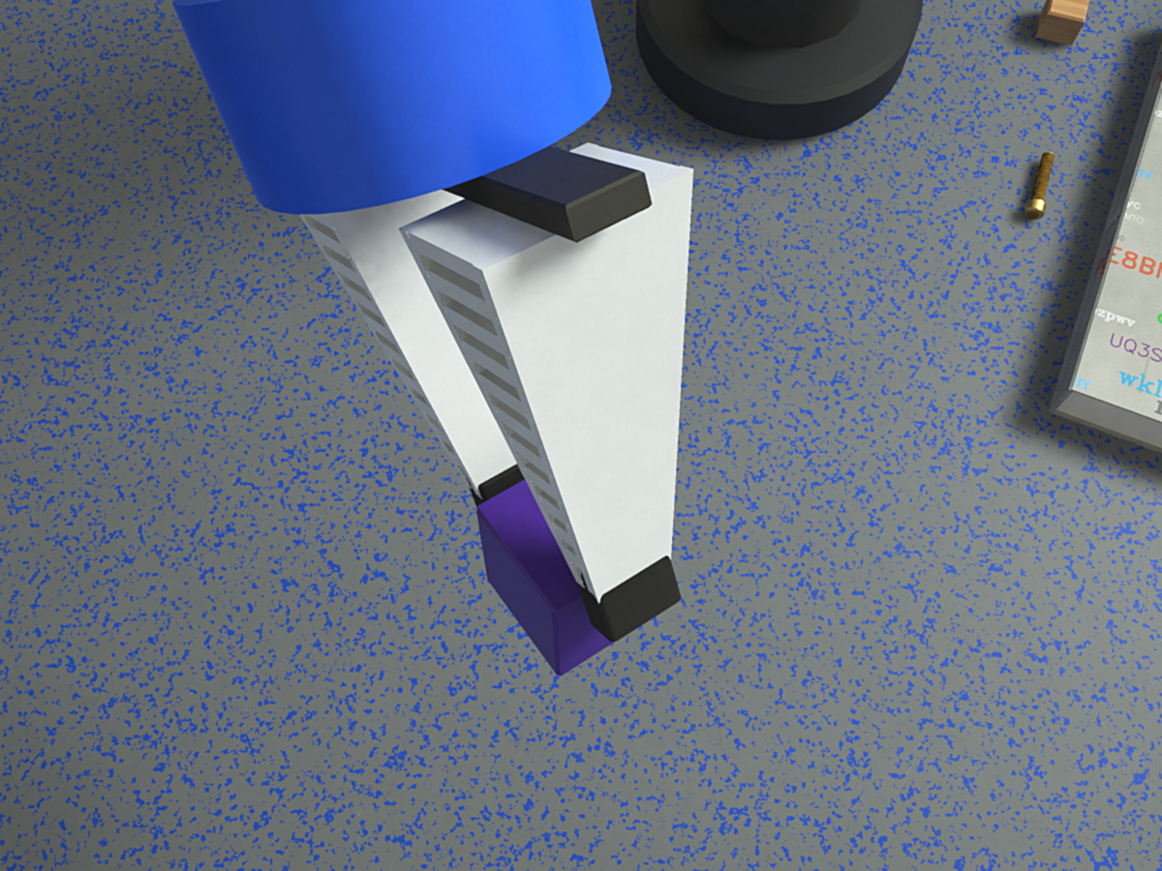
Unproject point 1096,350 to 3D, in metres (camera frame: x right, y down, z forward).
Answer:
(0.221, -0.036, 0.481)

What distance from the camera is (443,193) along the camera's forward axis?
0.795ft

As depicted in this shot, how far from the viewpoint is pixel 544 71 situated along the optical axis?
0.184 m

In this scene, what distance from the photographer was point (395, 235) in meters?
0.240

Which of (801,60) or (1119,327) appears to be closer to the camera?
(1119,327)

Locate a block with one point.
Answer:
(1061, 20)

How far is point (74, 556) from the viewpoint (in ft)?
1.578

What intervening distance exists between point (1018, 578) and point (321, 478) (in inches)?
11.82

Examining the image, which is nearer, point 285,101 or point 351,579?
point 285,101

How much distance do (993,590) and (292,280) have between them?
34.4cm

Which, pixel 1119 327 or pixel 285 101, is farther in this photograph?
pixel 1119 327

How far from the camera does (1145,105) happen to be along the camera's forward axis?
55.2 centimetres

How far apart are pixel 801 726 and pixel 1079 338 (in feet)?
0.693

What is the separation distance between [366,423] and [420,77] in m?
0.339

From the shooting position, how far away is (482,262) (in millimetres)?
167

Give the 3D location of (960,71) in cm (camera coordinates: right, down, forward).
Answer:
(19.2, -18.5, 57.0)

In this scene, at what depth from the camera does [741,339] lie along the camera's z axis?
515mm

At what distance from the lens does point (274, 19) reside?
170 mm
